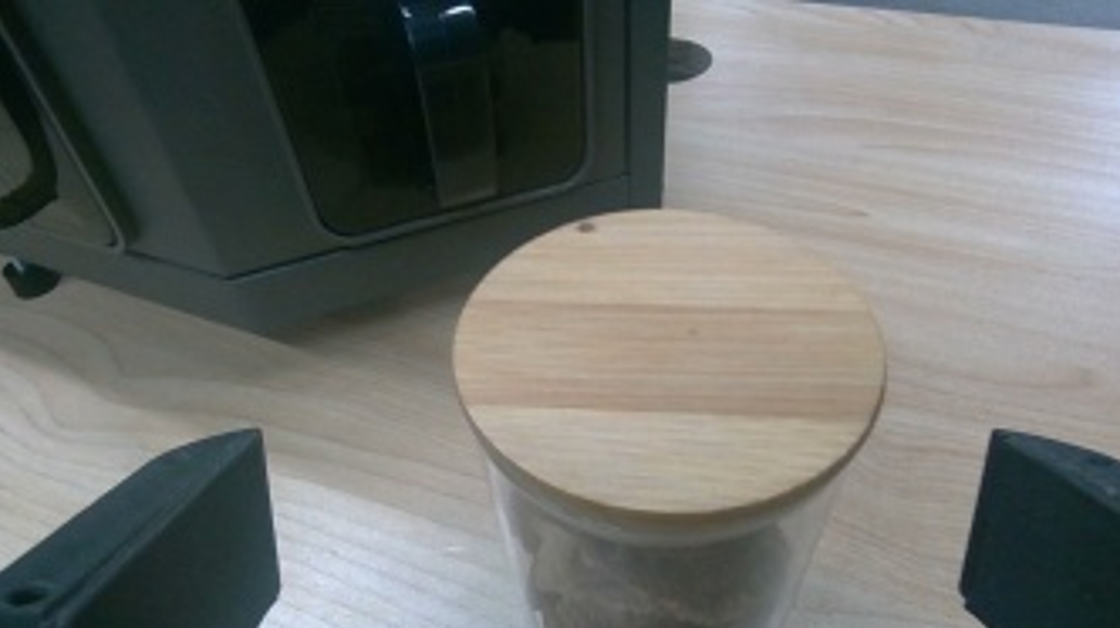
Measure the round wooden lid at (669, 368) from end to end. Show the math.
Physical size ≈ 5.8 cm
Edges: (457, 368), (882, 368)
Size in the image = 882 − 457 = 425 px
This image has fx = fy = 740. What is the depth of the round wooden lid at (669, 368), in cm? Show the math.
Distance = focal length × physical size ÷ size in the image = 740 × 5.8 ÷ 425 = 10.1 cm
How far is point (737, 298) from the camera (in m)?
0.110
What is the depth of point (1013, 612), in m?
0.085
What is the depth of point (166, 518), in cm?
7.0
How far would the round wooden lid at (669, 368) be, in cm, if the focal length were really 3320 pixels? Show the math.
Distance = focal length × physical size ÷ size in the image = 3320 × 5.8 ÷ 425 = 45.3 cm
